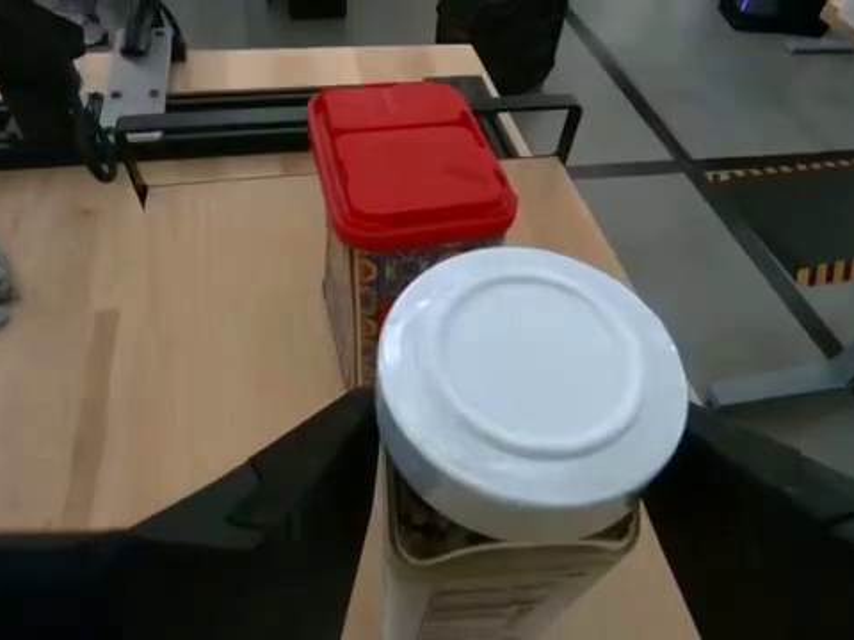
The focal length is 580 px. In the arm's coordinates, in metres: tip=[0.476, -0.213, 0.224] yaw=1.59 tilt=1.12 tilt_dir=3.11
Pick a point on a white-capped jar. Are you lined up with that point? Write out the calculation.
White-capped jar: at (531, 388)
Going straight down, the gripper lands at: (505, 419)
Gap right in the image ~ -0.001 m
Gap up in the image ~ -0.013 m, ignoring height (the point only appears above the landing spot because of the viewpoint)
Image right, in the arm's axes = (cos(yaw), sin(yaw)) = (cos(1.59), sin(1.59)) = (-0.019, 1.000)
Image up, in the arm's axes = (-sin(yaw), cos(yaw)) = (-1.000, -0.019)
Move = gap right * image right + gap up * image up = -0.001 * (-0.019, 1.000) + (-0.013) * (-1.000, -0.019) = (0.013, -0.001) m
Target = tip + move = (0.476, -0.213) + (0.013, -0.001) = (0.489, -0.214) m
Length of the move = sqrt(0.013**2 + (-0.001)**2) = 0.013 m
Lined up (within 0.02 m)? 0.013 < 0.02, so yes
